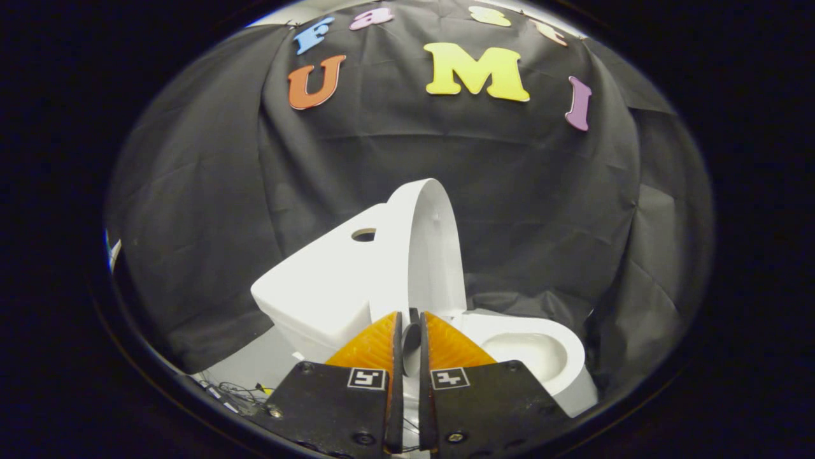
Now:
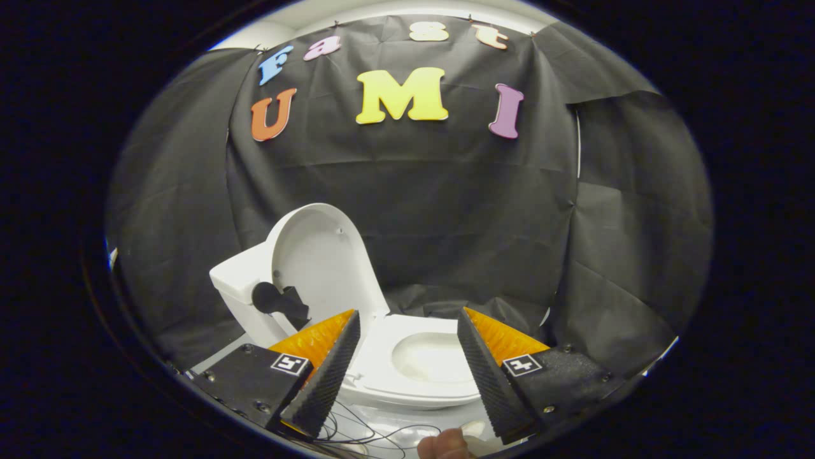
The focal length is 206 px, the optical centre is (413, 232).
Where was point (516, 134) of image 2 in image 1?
[587, 127]
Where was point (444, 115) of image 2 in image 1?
[526, 97]
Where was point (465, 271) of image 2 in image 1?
[524, 263]
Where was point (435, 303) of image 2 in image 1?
[486, 294]
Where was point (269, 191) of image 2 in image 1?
[309, 164]
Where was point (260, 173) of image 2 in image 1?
[300, 144]
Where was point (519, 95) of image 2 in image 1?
[588, 91]
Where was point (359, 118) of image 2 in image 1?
[430, 88]
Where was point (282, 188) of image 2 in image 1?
[325, 161]
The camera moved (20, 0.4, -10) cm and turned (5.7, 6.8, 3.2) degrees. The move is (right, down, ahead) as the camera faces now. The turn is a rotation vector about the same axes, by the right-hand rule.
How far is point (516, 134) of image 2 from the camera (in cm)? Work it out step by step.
In image 1: (587, 127)
Lens distortion: too large to triangulate
Depth by eye ≈ 74.2 cm
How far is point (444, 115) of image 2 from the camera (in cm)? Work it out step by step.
In image 1: (526, 97)
Lens distortion: too large to triangulate
Depth by eye ≈ 74.3 cm
